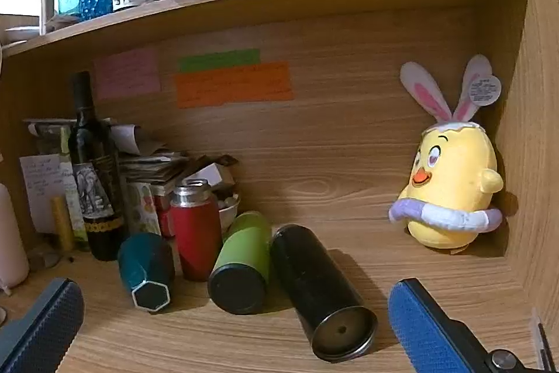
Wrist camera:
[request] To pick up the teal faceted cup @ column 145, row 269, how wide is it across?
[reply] roughly 6.5 centimeters
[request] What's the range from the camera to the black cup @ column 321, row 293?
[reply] roughly 31.0 centimeters
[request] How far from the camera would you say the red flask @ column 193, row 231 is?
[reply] roughly 44.6 centimeters
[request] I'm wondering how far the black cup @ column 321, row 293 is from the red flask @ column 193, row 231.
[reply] roughly 19.2 centimeters
